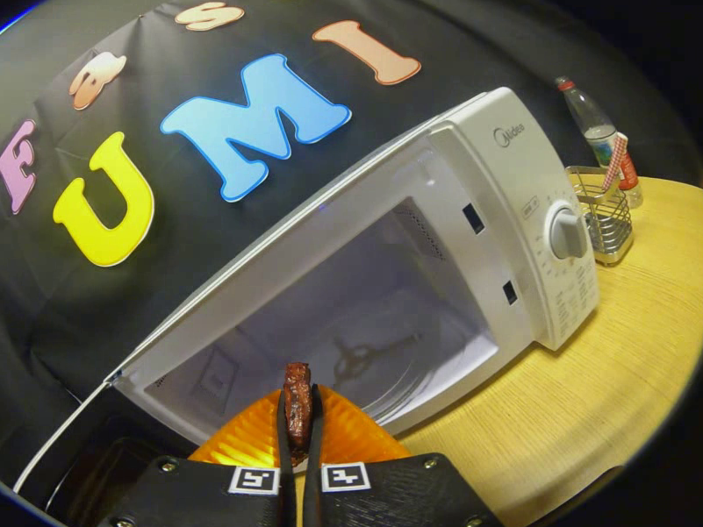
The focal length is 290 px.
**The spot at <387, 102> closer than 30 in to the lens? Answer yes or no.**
Yes

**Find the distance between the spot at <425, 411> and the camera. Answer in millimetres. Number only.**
221

